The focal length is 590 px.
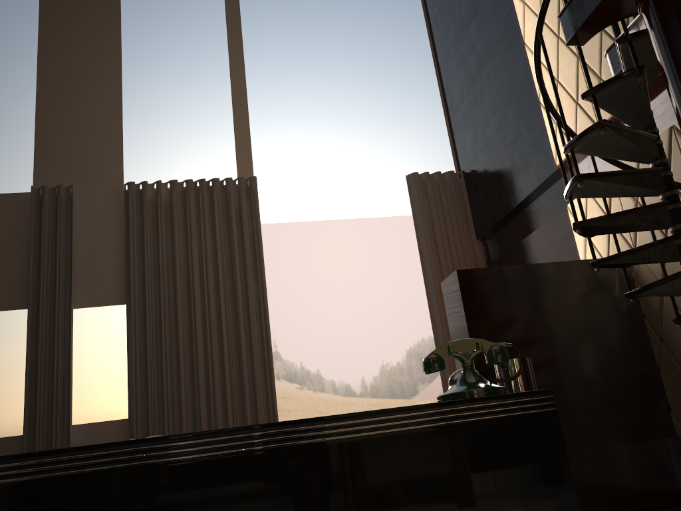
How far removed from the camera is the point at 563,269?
3.86 metres

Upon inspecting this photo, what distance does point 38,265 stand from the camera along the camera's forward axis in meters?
5.58

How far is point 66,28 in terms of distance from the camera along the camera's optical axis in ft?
21.3

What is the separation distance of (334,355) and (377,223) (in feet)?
5.48

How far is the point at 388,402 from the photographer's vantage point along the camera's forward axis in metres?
6.39

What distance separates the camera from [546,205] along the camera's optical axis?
5.08 m

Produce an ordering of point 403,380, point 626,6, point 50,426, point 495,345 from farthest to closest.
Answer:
point 403,380
point 50,426
point 626,6
point 495,345

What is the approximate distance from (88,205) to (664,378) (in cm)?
521

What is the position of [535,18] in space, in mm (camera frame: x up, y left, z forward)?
(1960, -1608, 4876)

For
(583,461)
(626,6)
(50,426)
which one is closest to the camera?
(626,6)

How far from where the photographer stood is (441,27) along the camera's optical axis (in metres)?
6.93

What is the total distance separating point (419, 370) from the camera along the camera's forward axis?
655cm

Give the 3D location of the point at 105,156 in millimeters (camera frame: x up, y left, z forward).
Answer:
(1021, 2430, 6096)

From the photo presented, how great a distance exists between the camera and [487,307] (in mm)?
3685

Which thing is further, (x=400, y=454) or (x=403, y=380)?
(x=403, y=380)

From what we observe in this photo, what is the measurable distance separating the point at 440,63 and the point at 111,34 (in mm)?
3773

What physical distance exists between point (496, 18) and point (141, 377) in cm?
472

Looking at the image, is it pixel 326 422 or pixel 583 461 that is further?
pixel 583 461

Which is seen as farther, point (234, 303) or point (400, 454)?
point (234, 303)

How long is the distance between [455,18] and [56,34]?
4.38 meters

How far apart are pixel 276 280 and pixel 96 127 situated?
2.49 m

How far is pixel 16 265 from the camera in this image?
5603 millimetres

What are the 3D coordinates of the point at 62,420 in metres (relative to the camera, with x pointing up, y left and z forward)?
(-1.46, 2.45, 5.20)
